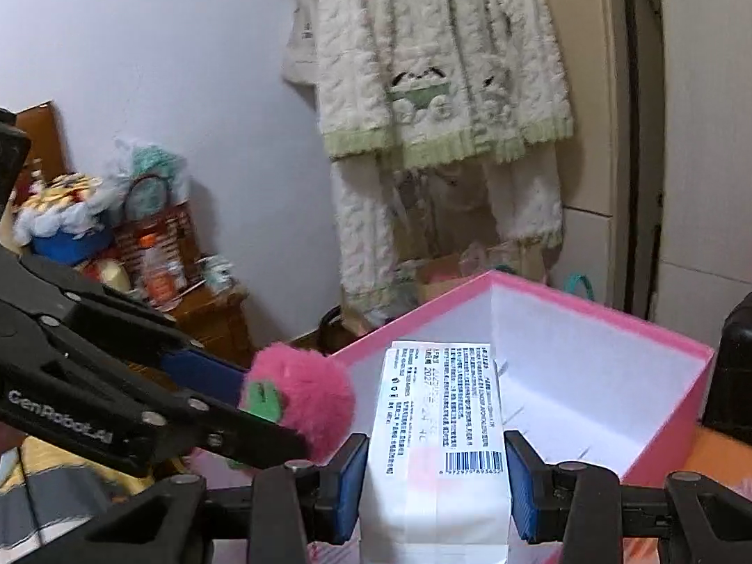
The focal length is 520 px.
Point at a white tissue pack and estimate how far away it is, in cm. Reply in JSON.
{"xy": [434, 507], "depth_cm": 12.3}
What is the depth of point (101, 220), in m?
1.021
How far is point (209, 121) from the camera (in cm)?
127.3
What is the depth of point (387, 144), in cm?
90.3
